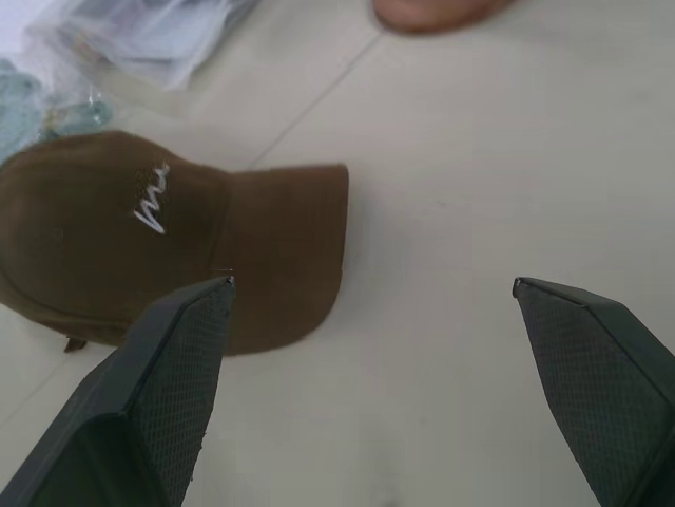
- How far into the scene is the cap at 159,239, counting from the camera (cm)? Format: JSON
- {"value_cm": 23.6}
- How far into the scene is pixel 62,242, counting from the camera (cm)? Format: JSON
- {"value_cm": 20.5}
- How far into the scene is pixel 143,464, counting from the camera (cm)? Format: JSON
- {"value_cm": 6.0}
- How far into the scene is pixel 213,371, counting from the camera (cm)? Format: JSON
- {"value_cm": 8.7}
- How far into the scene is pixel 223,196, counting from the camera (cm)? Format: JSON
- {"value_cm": 27.8}
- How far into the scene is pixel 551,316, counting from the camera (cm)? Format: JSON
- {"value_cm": 8.7}
